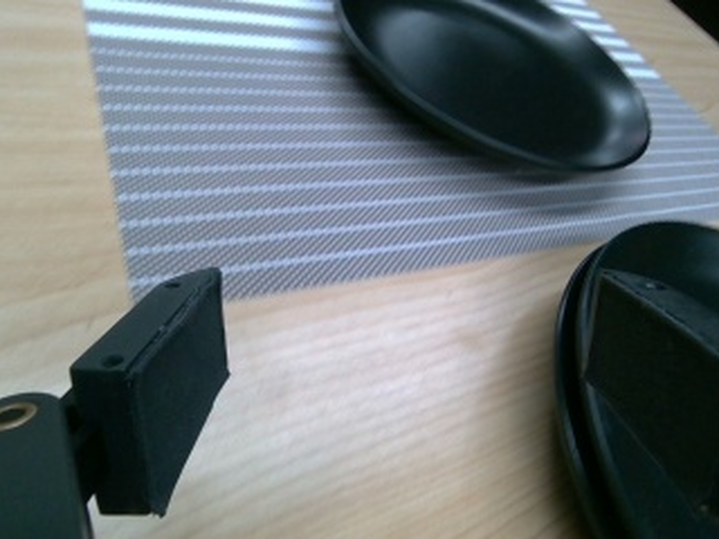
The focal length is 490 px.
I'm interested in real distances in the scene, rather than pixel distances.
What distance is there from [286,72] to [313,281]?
130mm

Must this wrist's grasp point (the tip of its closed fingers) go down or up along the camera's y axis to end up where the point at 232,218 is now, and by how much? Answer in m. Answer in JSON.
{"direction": "up", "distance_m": 0.028}

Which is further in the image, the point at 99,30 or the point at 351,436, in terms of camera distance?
the point at 99,30

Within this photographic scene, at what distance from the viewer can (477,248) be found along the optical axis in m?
0.229

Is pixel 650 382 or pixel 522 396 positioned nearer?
pixel 650 382

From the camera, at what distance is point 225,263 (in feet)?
0.595

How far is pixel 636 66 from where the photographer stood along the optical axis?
0.427 meters

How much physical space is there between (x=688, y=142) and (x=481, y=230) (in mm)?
250

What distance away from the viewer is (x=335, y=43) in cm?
28.8

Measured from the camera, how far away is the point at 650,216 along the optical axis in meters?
0.294

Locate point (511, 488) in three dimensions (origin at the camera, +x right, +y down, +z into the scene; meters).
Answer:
(0.052, 0.076, 0.167)

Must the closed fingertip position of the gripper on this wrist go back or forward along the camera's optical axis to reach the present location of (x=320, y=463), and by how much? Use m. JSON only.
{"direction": "forward", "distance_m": 0.039}

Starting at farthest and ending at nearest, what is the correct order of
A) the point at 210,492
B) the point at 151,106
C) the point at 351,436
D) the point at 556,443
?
the point at 151,106, the point at 556,443, the point at 351,436, the point at 210,492

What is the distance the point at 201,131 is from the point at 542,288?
6.73 inches

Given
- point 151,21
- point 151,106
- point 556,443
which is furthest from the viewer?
point 151,21

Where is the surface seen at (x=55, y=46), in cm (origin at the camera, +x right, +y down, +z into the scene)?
(-13.4, -9.9, 21.5)

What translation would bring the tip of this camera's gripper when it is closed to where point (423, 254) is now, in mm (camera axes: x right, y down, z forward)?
(18, -14, 102)

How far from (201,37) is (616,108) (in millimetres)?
259

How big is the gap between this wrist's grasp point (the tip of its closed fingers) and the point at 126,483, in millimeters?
67

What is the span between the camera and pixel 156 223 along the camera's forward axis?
0.181m

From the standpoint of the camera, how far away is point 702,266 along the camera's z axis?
9.29 inches

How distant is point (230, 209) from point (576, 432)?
5.85 inches

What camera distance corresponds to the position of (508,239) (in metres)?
0.240

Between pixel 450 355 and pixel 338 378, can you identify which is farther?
pixel 450 355

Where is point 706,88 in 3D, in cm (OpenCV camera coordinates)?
(32.7, -17.0, 45.2)

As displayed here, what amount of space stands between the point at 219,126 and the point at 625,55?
0.393 metres

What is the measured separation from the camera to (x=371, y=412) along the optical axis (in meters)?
0.167
